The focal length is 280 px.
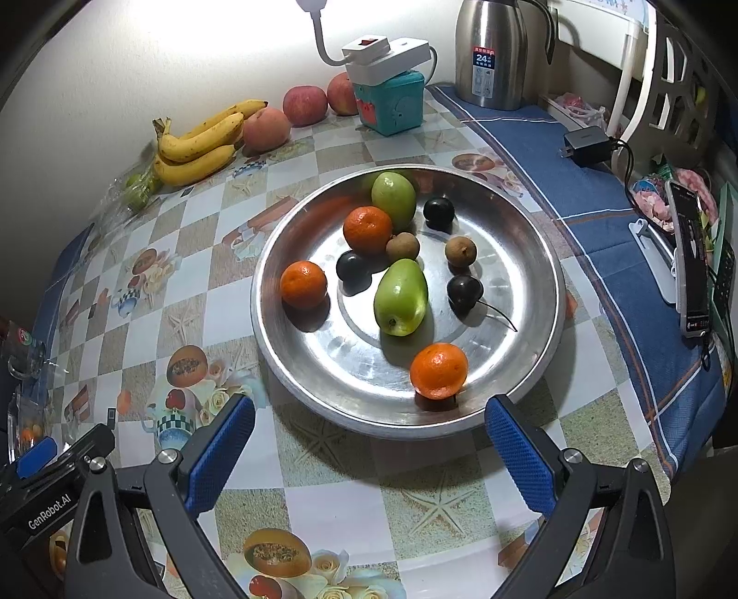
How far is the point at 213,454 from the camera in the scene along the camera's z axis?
0.234ft

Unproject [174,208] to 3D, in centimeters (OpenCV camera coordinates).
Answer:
(-28.9, -16.2, 32.8)

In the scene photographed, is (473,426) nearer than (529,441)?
No

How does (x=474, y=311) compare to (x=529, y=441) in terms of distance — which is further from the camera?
(x=474, y=311)

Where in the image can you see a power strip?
[394,63]

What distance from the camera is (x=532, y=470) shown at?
2.62 inches

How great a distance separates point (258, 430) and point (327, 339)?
88 mm

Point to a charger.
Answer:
(586, 145)

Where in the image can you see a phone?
(692, 263)

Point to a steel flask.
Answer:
(491,51)

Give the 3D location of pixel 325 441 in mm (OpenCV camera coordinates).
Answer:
(-29, 84, 178)

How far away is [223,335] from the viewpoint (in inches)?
8.88

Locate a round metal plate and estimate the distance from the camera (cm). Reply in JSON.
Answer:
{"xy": [531, 258], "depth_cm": 19.7}

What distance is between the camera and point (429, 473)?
15.9 cm

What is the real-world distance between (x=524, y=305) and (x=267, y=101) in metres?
0.508

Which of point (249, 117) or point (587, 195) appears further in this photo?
point (249, 117)

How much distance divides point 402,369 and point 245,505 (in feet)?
0.515

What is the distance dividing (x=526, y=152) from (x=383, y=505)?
0.416 m

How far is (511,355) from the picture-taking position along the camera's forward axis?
0.587ft

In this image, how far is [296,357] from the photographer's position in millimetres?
191

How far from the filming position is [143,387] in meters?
0.214

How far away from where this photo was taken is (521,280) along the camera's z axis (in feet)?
0.664
